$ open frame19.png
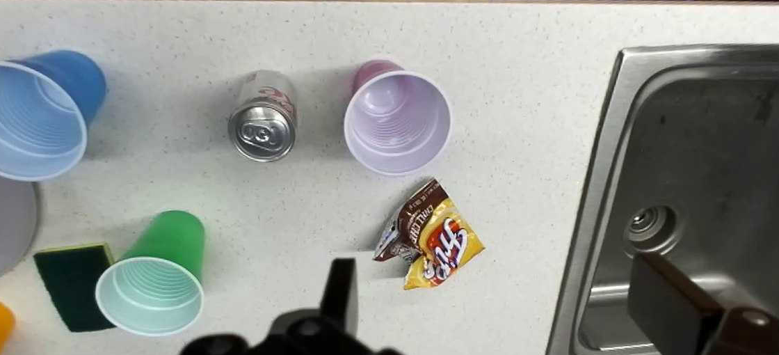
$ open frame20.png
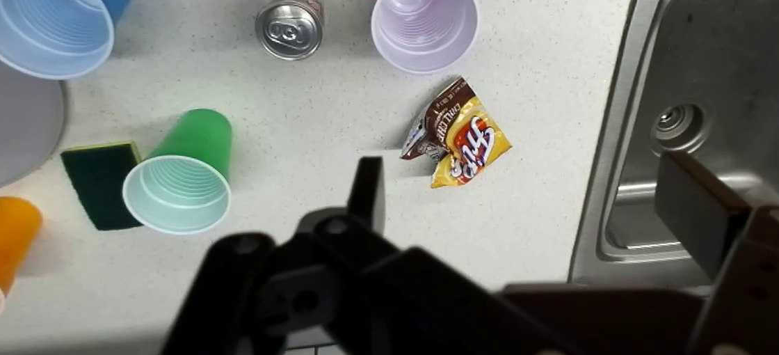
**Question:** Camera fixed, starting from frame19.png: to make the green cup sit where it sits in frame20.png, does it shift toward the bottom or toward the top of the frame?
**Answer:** toward the top

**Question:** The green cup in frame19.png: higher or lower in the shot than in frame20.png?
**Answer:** lower

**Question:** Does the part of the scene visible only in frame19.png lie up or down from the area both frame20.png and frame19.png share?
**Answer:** up

